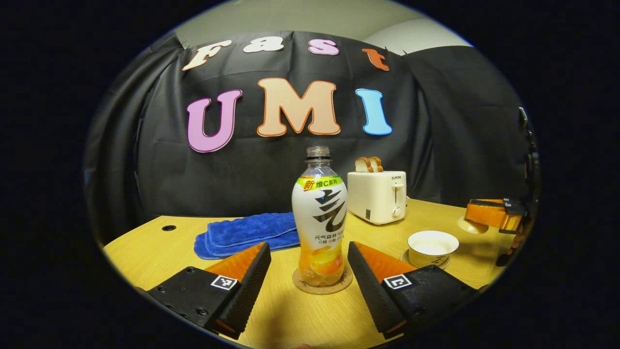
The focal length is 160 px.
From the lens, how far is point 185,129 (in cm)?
60.0

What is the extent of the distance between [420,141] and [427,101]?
39.6cm

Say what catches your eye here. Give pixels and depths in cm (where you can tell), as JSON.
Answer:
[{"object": "folded blue towel", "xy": [247, 232], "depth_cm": 30.7}, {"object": "wooden table", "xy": [145, 247]}, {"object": "lidless white teacup", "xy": [432, 244], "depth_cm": 19.3}, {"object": "water bottle", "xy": [319, 218]}, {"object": "round cork coaster", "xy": [334, 287], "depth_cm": 17.6}, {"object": "cream toaster", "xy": [378, 196], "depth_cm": 42.2}]

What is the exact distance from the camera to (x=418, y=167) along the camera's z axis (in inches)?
30.33

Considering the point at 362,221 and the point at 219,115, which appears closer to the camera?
the point at 362,221

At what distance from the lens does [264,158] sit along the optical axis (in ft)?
2.314

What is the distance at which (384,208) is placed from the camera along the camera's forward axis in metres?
0.409

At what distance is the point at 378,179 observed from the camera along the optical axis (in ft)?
1.397

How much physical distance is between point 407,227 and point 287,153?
23.91 inches

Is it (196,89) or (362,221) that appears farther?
(196,89)

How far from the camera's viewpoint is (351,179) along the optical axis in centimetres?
56.5

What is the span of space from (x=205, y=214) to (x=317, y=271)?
77.9 centimetres

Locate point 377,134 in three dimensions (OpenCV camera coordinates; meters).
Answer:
(0.369, -0.270, 0.766)

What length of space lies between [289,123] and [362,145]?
39.1 centimetres

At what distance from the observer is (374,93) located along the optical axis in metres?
0.739

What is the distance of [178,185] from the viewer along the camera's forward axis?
0.604m

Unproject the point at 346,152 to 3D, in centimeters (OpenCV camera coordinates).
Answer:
(18.2, -14.7, 76.7)

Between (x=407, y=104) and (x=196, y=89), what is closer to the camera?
(x=196, y=89)
